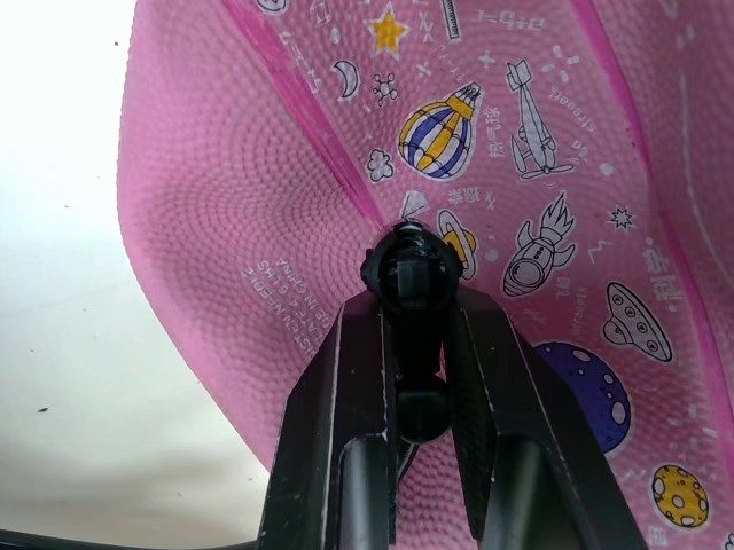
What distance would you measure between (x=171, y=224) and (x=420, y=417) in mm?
62

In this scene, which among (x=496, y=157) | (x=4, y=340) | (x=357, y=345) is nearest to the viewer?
(x=357, y=345)

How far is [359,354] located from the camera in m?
0.072

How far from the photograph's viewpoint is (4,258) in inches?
5.47

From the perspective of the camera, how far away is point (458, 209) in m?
0.099

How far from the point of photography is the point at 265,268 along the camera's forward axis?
9.7 centimetres

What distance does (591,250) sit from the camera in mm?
94

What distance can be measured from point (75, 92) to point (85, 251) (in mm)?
51

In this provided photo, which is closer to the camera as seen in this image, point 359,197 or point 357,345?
point 357,345

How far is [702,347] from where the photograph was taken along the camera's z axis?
0.279 ft

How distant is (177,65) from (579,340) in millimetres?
95

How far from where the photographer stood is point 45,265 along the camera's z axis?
14.3 cm

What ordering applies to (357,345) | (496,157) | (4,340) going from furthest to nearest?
(4,340) > (496,157) > (357,345)

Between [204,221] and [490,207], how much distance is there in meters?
0.060

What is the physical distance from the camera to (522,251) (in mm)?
98

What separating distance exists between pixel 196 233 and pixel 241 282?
1.4 cm

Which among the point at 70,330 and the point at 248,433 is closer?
the point at 248,433

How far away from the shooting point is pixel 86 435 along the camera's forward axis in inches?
5.98

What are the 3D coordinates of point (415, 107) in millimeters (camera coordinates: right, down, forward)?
(10, -34, 93)

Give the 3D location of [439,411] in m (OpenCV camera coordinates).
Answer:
(0.014, 0.027, 0.086)

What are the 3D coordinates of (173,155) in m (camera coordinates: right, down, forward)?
(-0.037, -0.022, 0.086)

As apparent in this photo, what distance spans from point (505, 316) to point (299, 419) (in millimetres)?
41

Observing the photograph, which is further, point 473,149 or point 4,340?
point 4,340
